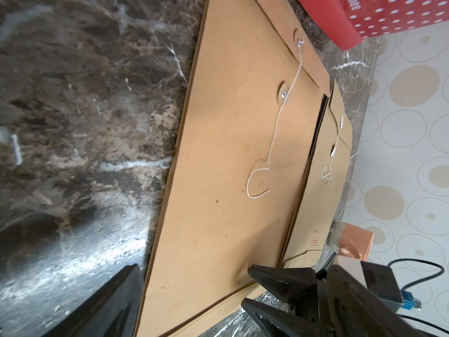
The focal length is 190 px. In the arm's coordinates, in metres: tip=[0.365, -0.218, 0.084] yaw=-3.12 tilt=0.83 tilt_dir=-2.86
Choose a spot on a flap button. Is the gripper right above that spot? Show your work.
Flap button: at (299, 41)
Where the gripper would land: (164, 222)
Offset right in the image ≈ 0.181 m
Offset up in the image ≈ 0.148 m
Image right, in the arm's axes = (cos(yaw), sin(yaw)) = (cos(-3.12), sin(-3.12)) = (-1.000, -0.022)
Image up, in the arm's axes = (-sin(yaw), cos(yaw)) = (0.022, -1.000)
Move = offset right × image right + offset up × image up = 0.181 × (-1.000, -0.022) + 0.148 × (0.022, -1.000) = (-0.178, -0.152) m
Goal = tip + move = (0.365, -0.218) + (-0.178, -0.152) = (0.187, -0.370) m
Length of the move = √((-0.178)² + (-0.152)²) = 0.234 m
Lined up (within 0.02 m)? 0.234 ≥ 0.02, so no
